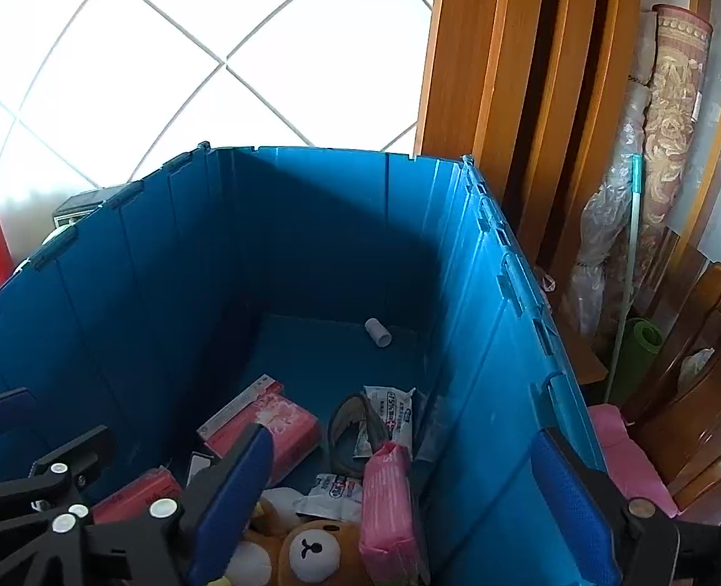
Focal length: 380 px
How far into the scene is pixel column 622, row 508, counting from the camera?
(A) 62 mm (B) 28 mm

A

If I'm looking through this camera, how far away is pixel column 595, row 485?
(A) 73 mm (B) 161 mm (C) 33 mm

A

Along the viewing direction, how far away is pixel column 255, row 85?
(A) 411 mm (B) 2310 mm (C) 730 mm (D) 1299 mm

C

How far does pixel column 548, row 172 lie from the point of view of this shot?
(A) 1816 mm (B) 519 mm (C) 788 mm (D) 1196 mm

C

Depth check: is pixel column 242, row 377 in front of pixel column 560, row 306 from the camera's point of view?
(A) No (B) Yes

B

